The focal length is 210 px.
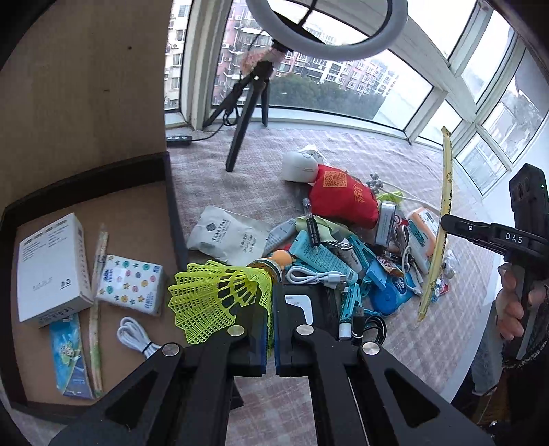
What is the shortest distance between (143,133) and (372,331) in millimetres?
432

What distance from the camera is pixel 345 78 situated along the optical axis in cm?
44.3

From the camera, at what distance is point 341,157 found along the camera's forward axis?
0.459 meters

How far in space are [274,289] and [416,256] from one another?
351mm

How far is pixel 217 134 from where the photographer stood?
1.245ft

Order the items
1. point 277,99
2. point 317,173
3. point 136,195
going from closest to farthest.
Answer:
point 136,195 < point 317,173 < point 277,99

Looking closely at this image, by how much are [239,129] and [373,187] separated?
10.91 inches

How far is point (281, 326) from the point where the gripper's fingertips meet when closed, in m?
0.047

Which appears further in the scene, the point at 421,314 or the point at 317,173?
the point at 317,173

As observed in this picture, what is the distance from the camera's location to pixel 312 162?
1.031ft

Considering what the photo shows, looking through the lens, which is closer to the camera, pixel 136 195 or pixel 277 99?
pixel 136 195

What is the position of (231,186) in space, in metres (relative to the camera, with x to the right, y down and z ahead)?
(-0.061, -0.073, 0.319)

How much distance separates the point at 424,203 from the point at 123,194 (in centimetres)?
58.7

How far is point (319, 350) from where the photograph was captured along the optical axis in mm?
67

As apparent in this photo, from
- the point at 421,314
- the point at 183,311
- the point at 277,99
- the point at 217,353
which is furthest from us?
the point at 277,99

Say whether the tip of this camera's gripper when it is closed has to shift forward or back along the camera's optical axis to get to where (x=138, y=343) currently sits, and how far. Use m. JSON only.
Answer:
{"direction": "forward", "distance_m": 0.027}

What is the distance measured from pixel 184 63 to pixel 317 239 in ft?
1.252

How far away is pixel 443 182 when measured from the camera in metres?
0.180

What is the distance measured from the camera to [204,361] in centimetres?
6.0

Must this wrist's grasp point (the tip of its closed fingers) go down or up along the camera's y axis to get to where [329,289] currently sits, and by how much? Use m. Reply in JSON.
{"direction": "down", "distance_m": 0.039}

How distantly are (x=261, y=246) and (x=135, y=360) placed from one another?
20.8cm

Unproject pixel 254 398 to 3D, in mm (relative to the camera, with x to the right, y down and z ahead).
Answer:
(-19, 179, 176)

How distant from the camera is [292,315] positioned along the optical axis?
94 mm

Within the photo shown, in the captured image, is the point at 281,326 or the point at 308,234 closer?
the point at 281,326

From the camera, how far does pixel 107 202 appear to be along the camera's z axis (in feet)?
0.789

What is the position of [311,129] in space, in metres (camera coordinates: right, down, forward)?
(0.104, -0.269, 0.493)

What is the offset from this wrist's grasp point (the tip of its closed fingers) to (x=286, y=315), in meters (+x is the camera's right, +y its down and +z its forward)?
(0.007, 0.003, -0.038)
